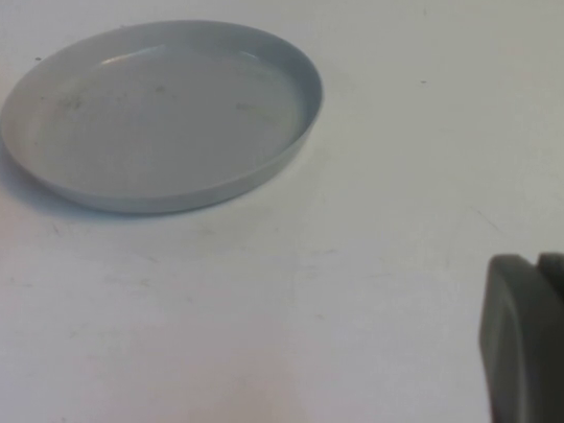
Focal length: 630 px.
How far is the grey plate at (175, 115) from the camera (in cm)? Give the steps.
Physical span ≈ 18.7 cm
Edge pixels: (2, 137), (321, 97)
Apparent span = √((321 − 2)² + (137 − 97)²) = 321 px
Depth = focal length × physical span / apparent span = 630 × 18.7 / 321 = 36.7 cm
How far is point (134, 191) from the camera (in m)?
0.345
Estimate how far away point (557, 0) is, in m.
0.513
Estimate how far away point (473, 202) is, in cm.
34.0
